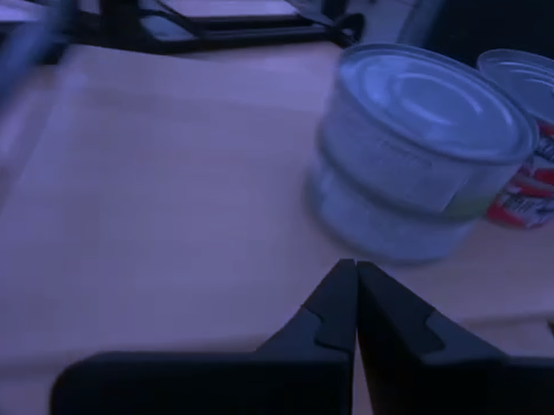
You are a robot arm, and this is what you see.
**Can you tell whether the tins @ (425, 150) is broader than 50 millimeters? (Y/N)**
Y.

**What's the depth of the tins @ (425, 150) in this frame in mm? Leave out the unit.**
131

